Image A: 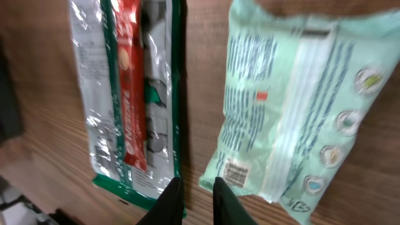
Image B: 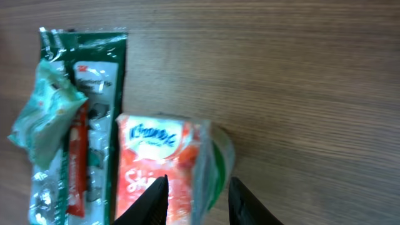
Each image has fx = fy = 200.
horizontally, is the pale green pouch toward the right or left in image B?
Left
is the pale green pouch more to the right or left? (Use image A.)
Right
